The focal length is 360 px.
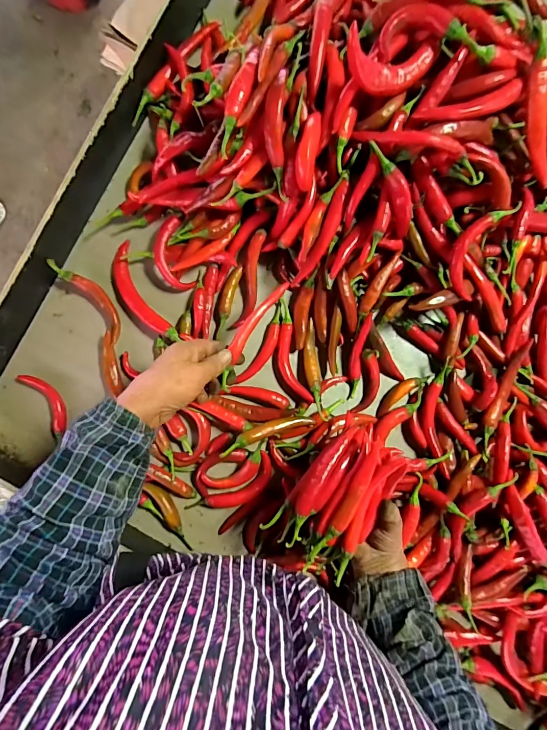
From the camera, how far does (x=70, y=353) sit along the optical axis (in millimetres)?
475

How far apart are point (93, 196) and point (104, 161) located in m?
0.046

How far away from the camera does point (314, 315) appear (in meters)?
0.467

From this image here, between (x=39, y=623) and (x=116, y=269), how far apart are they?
1.234 ft

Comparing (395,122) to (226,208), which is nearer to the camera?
(395,122)

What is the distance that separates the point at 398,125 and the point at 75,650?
19.38 inches

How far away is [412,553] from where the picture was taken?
1.475ft

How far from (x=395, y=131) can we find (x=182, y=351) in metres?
0.308

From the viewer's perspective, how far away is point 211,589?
10.90 inches

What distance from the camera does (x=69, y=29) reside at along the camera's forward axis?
1312mm

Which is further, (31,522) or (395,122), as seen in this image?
(395,122)

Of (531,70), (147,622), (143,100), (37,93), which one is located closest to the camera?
(147,622)

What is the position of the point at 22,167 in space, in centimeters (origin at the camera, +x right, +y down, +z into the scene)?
(-94.4, -74.4, 136.1)

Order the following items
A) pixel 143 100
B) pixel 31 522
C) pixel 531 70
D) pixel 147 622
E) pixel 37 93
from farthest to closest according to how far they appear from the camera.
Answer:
pixel 37 93 > pixel 143 100 > pixel 531 70 > pixel 31 522 > pixel 147 622

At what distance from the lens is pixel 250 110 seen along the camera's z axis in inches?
14.21

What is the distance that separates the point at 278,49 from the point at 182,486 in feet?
1.634

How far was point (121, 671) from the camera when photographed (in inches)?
7.62

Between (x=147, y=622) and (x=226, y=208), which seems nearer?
(x=147, y=622)

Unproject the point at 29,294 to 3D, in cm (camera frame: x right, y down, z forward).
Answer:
(-30.8, -8.9, 45.6)

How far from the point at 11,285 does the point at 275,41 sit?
0.393 metres

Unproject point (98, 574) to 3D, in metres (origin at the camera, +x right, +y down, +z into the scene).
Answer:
(-0.151, 0.181, 0.313)

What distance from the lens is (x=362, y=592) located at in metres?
0.401

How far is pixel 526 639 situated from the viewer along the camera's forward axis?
1.527 ft
